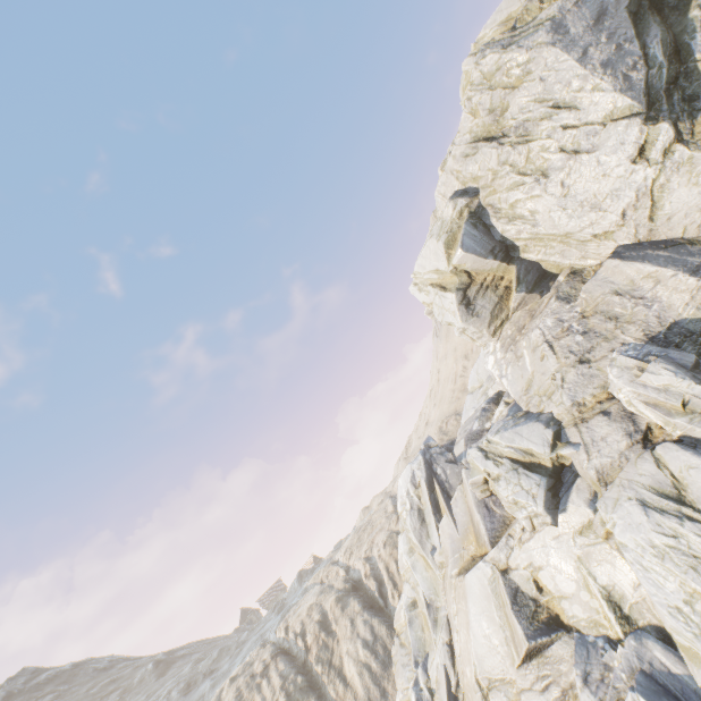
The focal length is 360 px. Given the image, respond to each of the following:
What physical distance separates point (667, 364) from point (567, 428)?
16.2 ft

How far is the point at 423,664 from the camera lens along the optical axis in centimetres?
1972

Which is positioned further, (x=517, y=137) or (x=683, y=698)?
(x=517, y=137)

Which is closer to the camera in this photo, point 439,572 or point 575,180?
point 575,180

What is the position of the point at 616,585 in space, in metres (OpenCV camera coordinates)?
(9.31, 8.23, 12.87)

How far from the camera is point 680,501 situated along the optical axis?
1146 centimetres

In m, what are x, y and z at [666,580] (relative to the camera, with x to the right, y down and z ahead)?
(9.19, 6.68, 10.72)

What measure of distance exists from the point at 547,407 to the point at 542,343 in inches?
138

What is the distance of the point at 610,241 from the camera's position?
17.3m

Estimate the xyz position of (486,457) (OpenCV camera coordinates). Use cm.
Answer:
(704, 556, 1898)

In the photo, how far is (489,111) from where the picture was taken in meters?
20.3

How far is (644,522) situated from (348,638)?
24.2 meters

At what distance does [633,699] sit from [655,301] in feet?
44.5

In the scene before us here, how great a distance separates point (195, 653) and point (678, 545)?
288 feet

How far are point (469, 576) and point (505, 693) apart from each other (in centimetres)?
431

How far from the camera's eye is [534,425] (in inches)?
688

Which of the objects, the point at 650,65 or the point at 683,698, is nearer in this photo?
the point at 683,698

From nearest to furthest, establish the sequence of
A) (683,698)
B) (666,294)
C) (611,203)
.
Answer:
1. (683,698)
2. (666,294)
3. (611,203)

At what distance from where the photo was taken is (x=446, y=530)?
21.5 metres

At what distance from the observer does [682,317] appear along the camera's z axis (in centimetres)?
1409

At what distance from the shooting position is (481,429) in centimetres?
2264

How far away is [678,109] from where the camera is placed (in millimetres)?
14502

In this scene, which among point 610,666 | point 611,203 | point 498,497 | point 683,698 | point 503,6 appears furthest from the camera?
point 503,6
